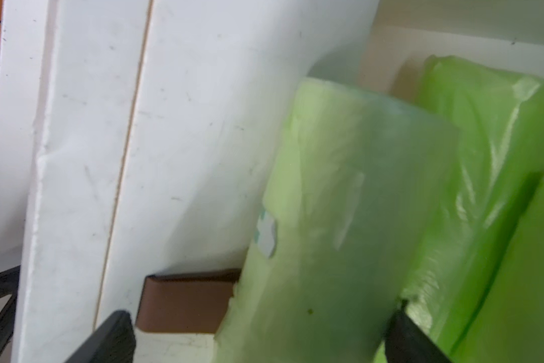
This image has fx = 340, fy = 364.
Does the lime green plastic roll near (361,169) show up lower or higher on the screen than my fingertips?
In the photo, the lime green plastic roll near (361,169) appears higher than the fingertips.

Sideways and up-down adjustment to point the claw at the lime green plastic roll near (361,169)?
Shift 25 mm to the right and 45 mm up.

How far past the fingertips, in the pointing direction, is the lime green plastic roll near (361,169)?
Around 7 mm to go.

